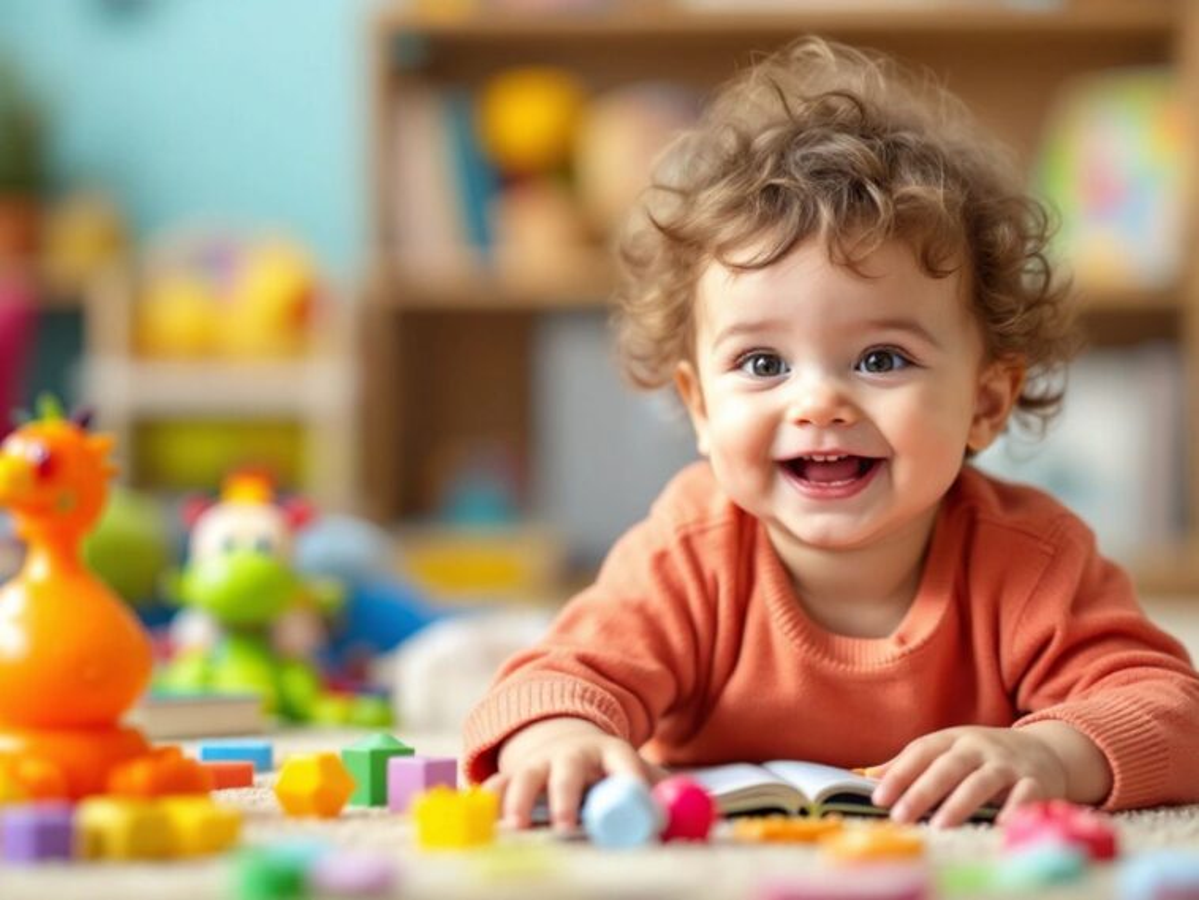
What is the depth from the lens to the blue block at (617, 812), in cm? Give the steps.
Edge pixels: (580, 816), (664, 816)
Physical span parallel to the image plane: about 2.7 cm
Span in pixels = 664 - 580 = 84 px
Focal length: about 3230 px
Distance = focal length * physical span / span in pixels = 3230 * 2.7 / 84 = 103.8 cm
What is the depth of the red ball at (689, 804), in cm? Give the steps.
Edge pixels: (685, 774), (685, 841)
Physical span parallel to the image plane: about 2.2 cm
Span in pixels = 841 - 774 = 67 px
Distance = focal length * physical span / span in pixels = 3230 * 2.2 / 67 = 106.1 cm
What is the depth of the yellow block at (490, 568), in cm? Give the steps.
Edge pixels: (398, 560), (561, 560)
Physical span parallel to the image plane: about 14.1 cm
Span in pixels = 561 - 398 = 163 px
Distance = focal length * physical span / span in pixels = 3230 * 14.1 / 163 = 279.4 cm
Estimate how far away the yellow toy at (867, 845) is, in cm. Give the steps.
Edge pixels: (822, 844), (924, 843)
Physical span parallel to the image plane: about 3.2 cm
Span in pixels = sqrt((924 - 822)^2 + (844 - 843)^2) = 102 px
Distance = focal length * physical span / span in pixels = 3230 * 3.2 / 102 = 101.3 cm
